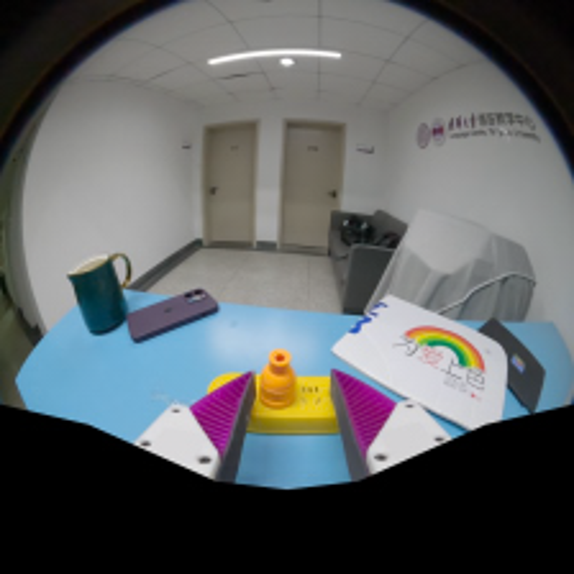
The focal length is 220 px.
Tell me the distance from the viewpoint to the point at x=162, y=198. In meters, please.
2.356 m
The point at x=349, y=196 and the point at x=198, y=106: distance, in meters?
2.920 m
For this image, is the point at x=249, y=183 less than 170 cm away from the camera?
No
